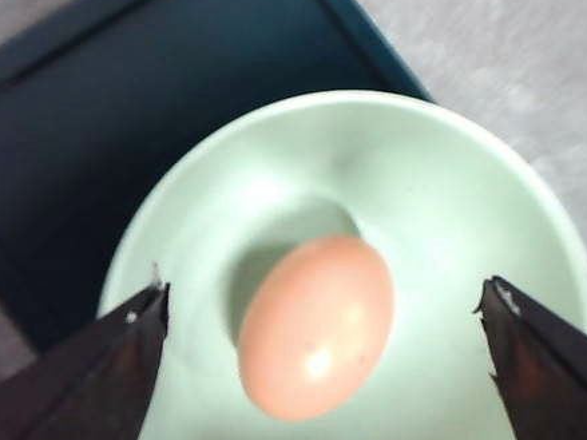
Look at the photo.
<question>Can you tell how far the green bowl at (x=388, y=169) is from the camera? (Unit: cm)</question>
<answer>20.6 centimeters.</answer>
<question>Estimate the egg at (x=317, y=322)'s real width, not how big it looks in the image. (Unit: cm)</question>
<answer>4.6 centimeters.</answer>
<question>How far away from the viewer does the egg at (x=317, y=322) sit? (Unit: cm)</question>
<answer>19.0 centimeters.</answer>
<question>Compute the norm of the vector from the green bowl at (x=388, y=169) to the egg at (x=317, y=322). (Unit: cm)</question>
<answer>5.6 centimeters.</answer>
